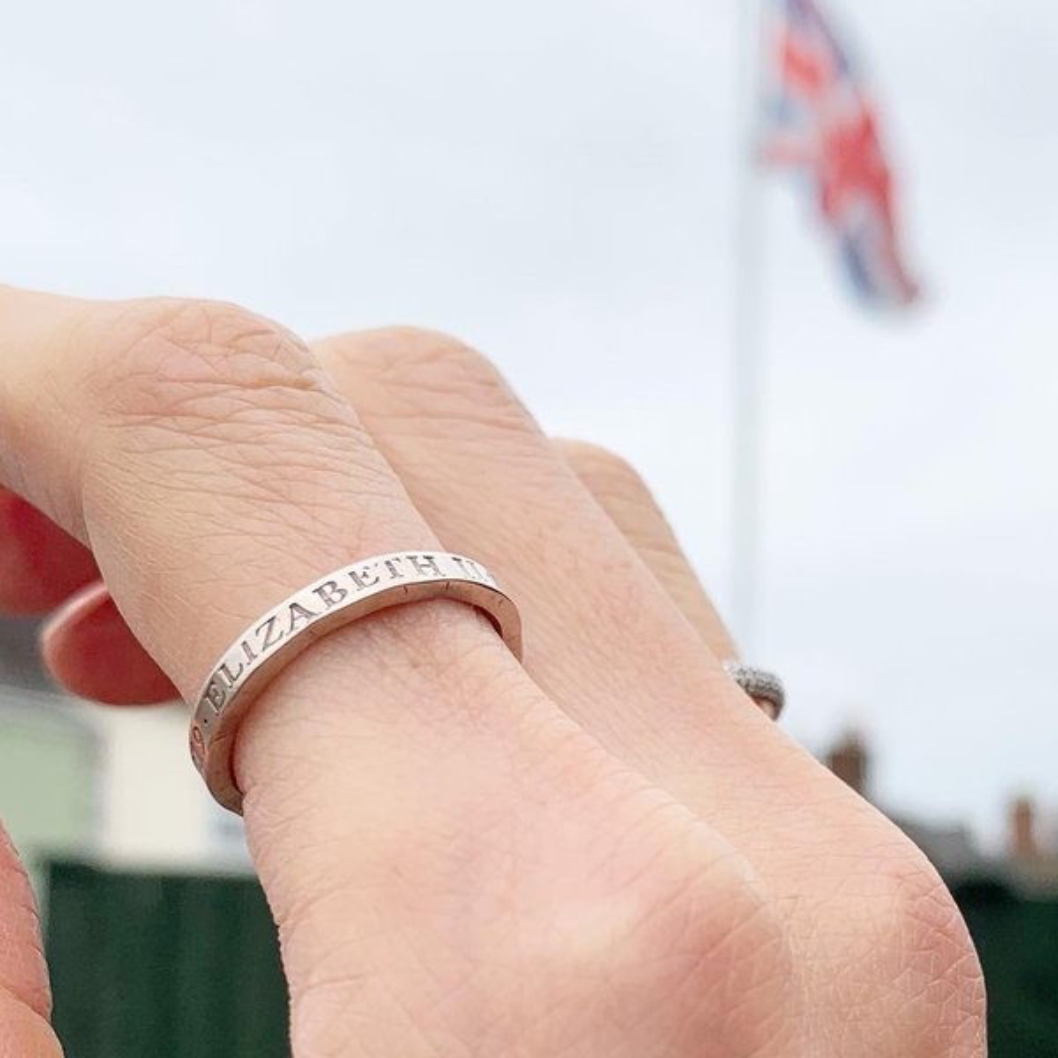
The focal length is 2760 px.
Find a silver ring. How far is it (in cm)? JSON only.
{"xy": [314, 625], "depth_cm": 15.1}
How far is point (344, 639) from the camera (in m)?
0.153
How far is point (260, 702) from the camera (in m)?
0.153
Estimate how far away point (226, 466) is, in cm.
16.0
